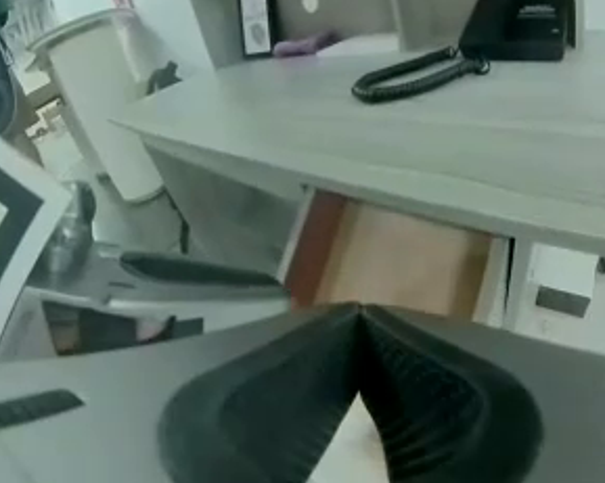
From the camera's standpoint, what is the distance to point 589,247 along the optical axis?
0.103 metres

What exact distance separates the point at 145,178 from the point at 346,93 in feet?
4.275

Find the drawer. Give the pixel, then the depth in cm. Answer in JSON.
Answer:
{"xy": [400, 258], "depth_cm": 31.1}

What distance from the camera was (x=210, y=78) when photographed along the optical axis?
718 mm

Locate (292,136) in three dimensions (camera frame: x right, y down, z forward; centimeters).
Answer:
(-1.1, -9.0, 26.6)

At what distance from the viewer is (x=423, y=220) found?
0.979 feet

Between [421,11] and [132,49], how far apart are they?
185.4 cm

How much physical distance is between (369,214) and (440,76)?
0.541 feet

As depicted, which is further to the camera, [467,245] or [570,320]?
[570,320]

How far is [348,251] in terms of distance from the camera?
35.2cm

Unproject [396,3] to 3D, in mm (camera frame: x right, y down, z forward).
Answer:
(130, -343, 357)

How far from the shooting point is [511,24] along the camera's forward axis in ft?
0.805

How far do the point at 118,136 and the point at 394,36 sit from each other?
1.218 m

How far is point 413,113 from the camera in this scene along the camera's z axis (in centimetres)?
23.2

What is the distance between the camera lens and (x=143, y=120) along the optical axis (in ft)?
1.784

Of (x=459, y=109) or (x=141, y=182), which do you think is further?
(x=141, y=182)

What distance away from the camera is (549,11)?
219 millimetres

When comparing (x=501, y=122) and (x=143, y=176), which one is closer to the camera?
(x=501, y=122)
